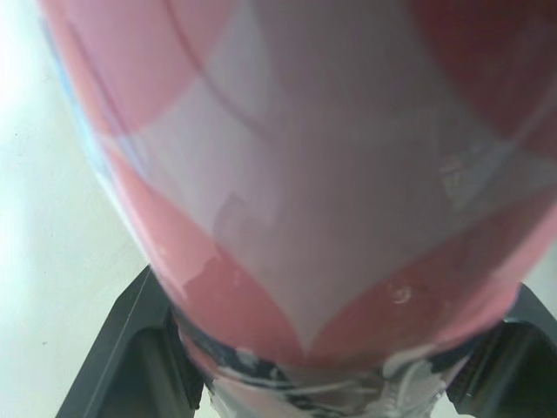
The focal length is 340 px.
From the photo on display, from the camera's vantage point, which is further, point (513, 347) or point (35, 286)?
point (35, 286)

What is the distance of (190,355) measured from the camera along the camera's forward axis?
65mm

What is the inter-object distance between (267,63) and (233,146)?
1.4 cm

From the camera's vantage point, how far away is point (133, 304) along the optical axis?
65mm

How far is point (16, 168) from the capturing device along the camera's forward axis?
0.131m

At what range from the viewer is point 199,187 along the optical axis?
2.39 inches

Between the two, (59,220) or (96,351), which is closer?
(96,351)

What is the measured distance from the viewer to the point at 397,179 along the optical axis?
56 mm

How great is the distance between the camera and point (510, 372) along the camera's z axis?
6.1 cm

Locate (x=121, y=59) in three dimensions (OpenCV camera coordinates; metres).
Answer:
(-0.029, -0.028, 0.063)

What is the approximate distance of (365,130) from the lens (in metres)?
0.056

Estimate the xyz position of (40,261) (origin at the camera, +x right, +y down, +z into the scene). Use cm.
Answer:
(-8.9, 2.0, 12.6)

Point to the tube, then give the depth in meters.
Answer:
(313, 175), 0.055 meters

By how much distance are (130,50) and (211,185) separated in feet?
0.097

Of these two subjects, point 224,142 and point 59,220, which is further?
point 59,220

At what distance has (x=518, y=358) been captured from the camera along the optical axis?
60 millimetres

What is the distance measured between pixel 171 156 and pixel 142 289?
0.090ft
